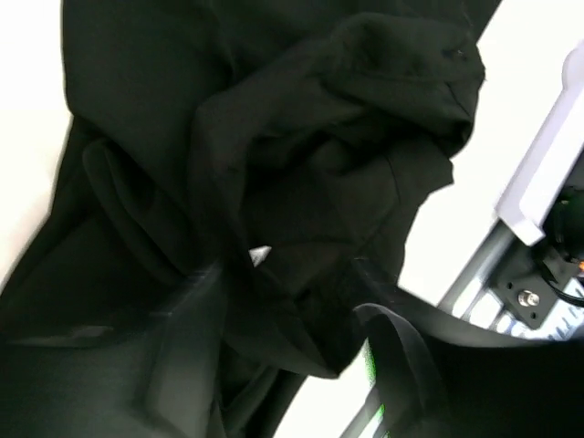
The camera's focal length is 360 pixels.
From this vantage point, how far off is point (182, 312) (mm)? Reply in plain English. Estimated at 89 millimeters.
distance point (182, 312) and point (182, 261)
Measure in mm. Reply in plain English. About 84 millimeters.
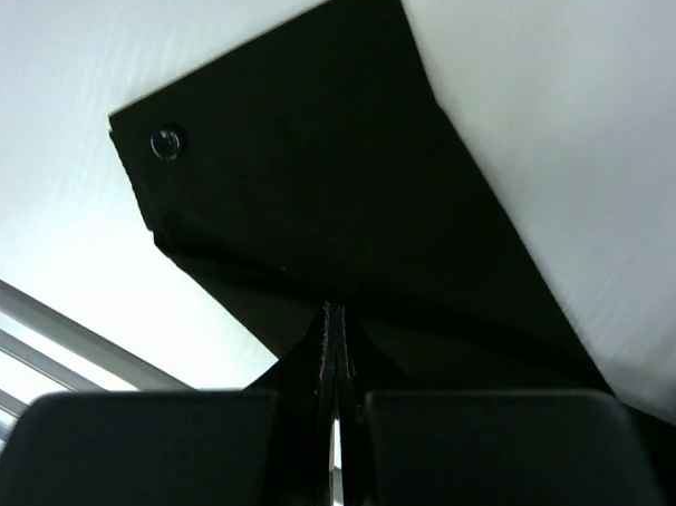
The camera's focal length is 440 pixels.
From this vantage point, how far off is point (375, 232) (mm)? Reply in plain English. Estimated at 160 millimeters.
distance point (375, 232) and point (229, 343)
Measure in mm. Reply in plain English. About 78 millimeters.
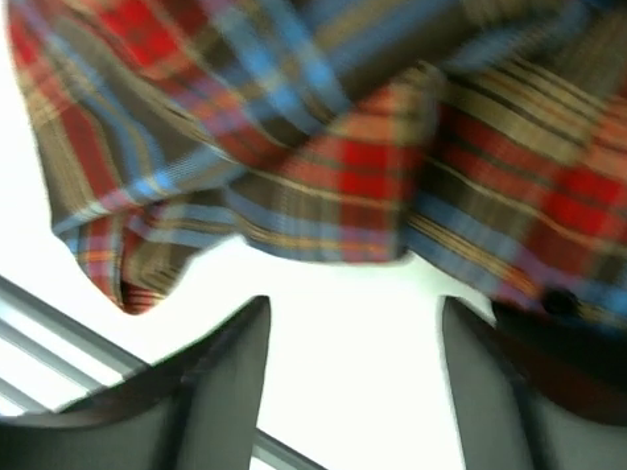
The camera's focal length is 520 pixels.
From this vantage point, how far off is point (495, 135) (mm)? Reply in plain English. Estimated at 170 millimeters.
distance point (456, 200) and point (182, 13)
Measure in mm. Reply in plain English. About 104 millimeters.
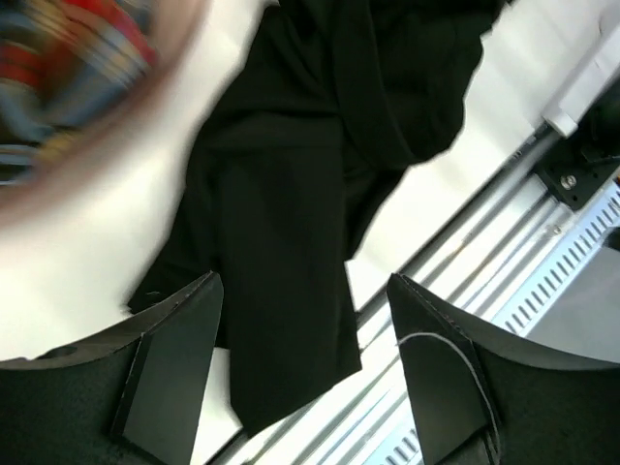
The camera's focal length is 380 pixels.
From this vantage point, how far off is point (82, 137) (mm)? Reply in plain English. Estimated at 212 millimeters.
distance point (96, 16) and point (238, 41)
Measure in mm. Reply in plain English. About 165 millimeters.
